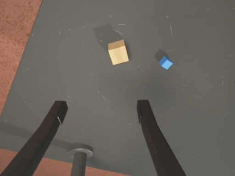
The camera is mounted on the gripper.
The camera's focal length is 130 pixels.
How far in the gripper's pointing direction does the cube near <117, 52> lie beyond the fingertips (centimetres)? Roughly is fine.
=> I'd say 13 cm.
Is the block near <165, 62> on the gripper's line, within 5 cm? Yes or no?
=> no
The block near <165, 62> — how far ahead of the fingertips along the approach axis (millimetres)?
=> 149 mm in the pointing direction.
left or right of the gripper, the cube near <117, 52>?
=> For the cube near <117, 52>, it's right.
